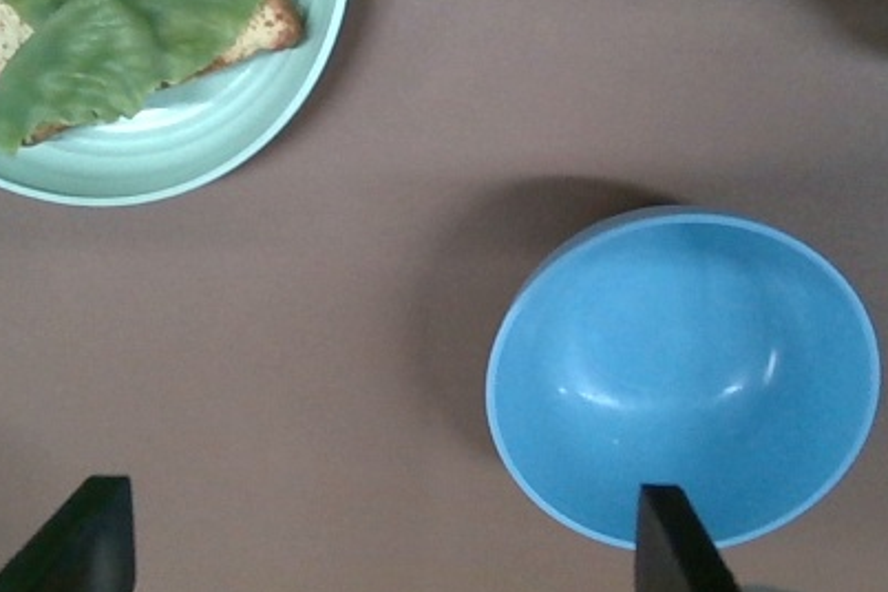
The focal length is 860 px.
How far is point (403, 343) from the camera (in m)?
0.361
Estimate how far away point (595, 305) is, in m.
0.337
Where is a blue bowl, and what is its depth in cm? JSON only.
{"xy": [685, 350], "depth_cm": 34.2}
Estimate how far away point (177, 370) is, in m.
0.371
